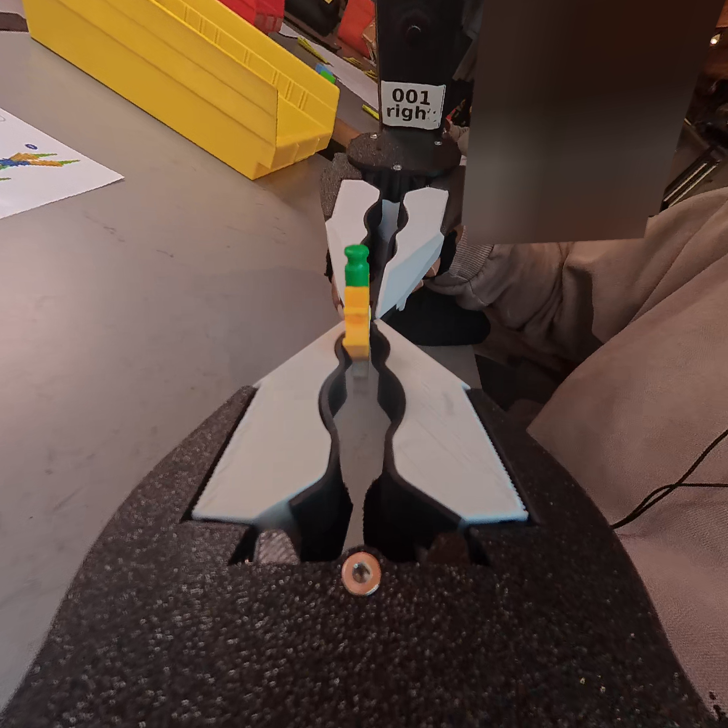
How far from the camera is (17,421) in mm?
154

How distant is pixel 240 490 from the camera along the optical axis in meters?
0.07

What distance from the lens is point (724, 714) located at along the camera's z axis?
0.14 metres

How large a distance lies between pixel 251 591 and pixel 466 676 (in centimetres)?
3.1

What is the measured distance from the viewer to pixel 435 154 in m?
0.21

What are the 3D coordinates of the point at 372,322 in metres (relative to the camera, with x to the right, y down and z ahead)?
(0.004, -0.016, 0.131)

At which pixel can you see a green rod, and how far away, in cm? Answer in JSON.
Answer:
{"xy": [356, 267], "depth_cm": 9.9}

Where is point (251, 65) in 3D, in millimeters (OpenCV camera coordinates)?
(-161, -433, 485)

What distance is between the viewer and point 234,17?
0.46 m

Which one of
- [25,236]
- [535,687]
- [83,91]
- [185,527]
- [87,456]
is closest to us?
[535,687]

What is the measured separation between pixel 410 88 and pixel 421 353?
18.7 centimetres

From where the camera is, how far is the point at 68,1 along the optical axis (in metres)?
0.33

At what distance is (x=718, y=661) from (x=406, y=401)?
0.605ft

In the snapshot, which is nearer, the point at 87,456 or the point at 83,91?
the point at 87,456

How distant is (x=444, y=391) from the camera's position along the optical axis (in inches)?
3.77

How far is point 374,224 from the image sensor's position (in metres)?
0.20

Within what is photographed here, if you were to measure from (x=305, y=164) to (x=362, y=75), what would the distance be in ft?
2.74

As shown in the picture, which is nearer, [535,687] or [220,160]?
[535,687]
